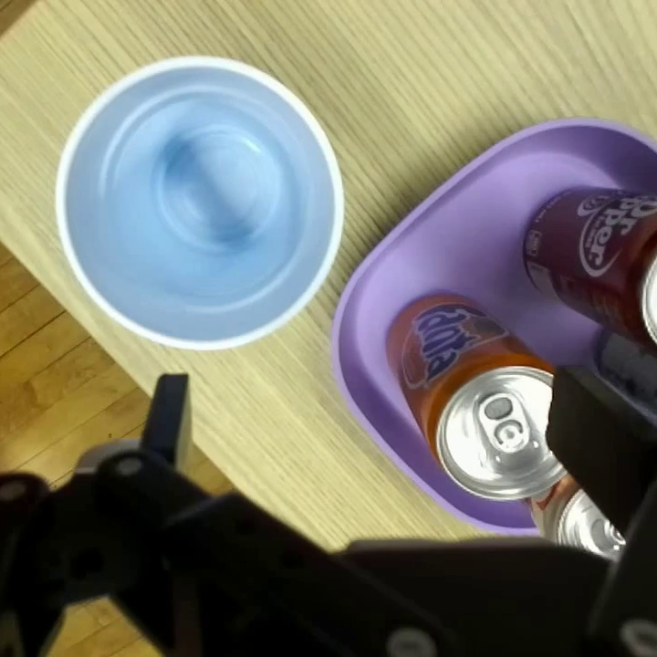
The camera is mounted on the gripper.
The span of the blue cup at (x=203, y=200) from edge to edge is 9.2 cm.
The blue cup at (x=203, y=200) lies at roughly 32.8 cm from the camera.
